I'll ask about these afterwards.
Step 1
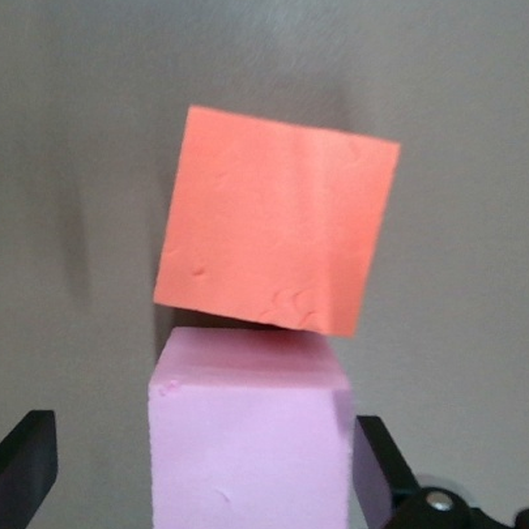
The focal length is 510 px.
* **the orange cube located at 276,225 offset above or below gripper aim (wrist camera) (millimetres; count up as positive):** +71
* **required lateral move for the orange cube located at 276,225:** right
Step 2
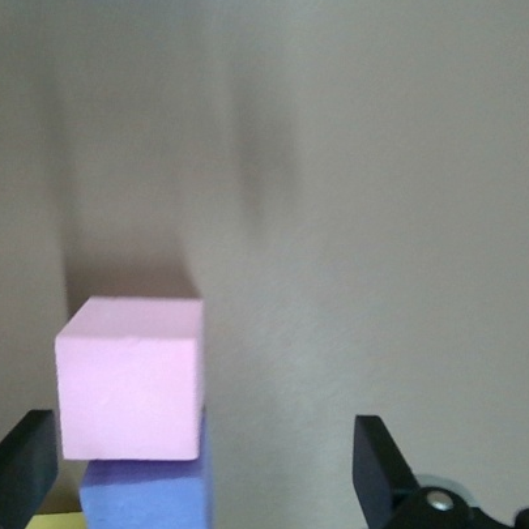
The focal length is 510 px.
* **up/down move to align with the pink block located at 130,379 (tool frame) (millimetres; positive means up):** +5
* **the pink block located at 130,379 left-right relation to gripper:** left
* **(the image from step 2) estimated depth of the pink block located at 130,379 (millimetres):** 208
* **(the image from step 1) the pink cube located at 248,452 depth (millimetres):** 155
